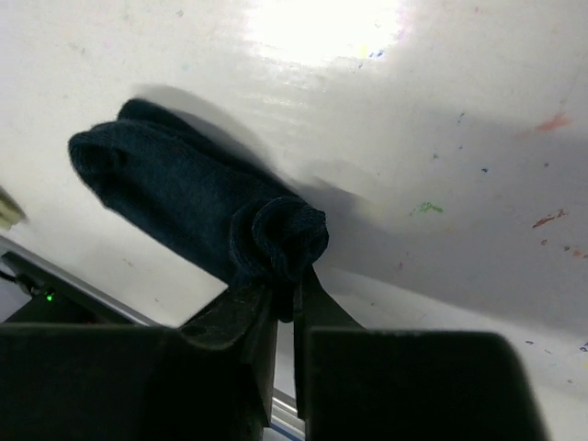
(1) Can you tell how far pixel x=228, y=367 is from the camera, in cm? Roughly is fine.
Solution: 7cm
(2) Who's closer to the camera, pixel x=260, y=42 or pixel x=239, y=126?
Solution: pixel x=260, y=42
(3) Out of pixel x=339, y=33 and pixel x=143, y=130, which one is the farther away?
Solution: pixel x=143, y=130
